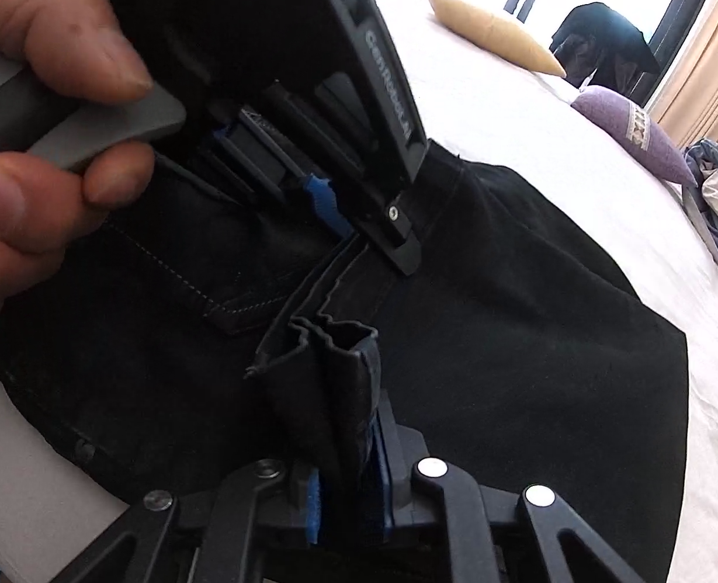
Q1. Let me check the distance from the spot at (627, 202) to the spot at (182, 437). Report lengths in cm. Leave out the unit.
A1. 58.2

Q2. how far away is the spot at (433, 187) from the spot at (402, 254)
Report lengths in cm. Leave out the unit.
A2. 5.1

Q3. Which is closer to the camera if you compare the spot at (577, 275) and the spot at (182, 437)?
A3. spot at (182, 437)

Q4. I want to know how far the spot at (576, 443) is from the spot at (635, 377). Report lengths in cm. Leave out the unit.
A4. 6.9

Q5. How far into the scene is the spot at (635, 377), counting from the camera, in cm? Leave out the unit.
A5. 16.2

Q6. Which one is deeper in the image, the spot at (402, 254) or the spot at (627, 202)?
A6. spot at (627, 202)

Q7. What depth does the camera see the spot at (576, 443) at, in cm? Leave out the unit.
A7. 13.7

